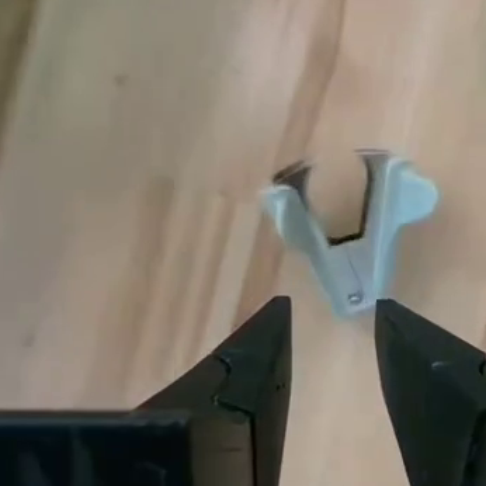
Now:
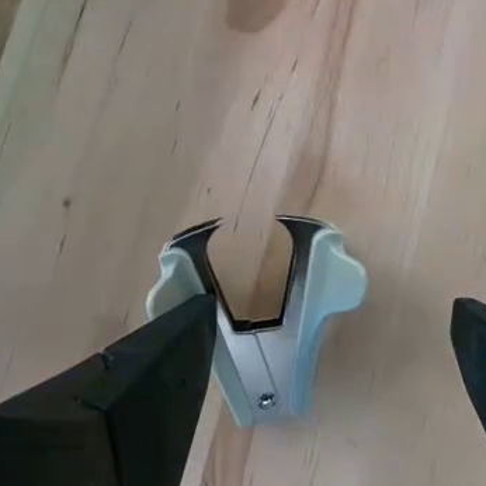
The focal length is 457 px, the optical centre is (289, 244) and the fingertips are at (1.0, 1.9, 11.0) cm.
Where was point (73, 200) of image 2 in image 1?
[124, 78]
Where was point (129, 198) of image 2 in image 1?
[173, 78]
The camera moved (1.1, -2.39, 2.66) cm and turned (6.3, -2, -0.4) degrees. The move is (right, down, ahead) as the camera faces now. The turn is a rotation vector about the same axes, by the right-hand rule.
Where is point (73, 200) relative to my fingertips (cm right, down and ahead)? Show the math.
Match in image 1: (124, 78)
Lens distortion: small
Without the rotation = (124, 78) rotated by (-6.3, 2, 0.4) degrees = (148, 133)
Shift in x = 148 − 73 = 75 px
Pixels from centre = 148 − 289 = -141 px
Depth = (focal length × move right − pixels from centre × move ahead) ÷ shift = (457 × 1.1 − (-141) × 2.66) ÷ 75 = (502.7 − (-375.06)) ÷ 75 = 877.76 ÷ 75 = 11.7 cm
Right of the camera = (x − centre x) × depth ÷ focal length = (73 − 289) × 11.7 ÷ 457 = -5.5 cm
Down from the camera = (y − centre y) × depth ÷ focal length = (200 − 244) × 11.7 ÷ 457 = -1.1 cm
Offset = (right, down, depth) − fingertips = (-5.5, -1.1, 11.7) − (1.0, 1.9, 11.0) = (-6.5, -3.0, 0.7) cm
Between the fingers? no
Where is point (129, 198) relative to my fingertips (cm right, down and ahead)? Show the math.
Match in image 1: (173, 78)
Lens distortion: small
Without the rotation = (173, 78) rotated by (-6.3, 2, 0.4) degrees = (194, 133)
Shift in x = 194 − 129 = 65 px
Pixels from centre = 194 − 289 = -95 px
Depth = (focal length × move right − pixels from centre × move ahead) ÷ shift = (457 × 1.1 − (-95) × 2.66) ÷ 65 = (502.7 − (-252.7)) ÷ 65 = 755.4 ÷ 65 = 11.6 cm
Right of the camera = (x − centre x) × depth ÷ focal length = (129 − 289) × 11.6 ÷ 457 = -4.1 cm
Down from the camera = (y − centre y) × depth ÷ focal length = (198 − 244) × 11.6 ÷ 457 = -1.2 cm
Offset = (right, down, depth) − fingertips = (-4.1, -1.2, 11.6) − (1.0, 1.9, 11.0) = (-5.1, -3.1, 0.6) cm
Between the fingers? no
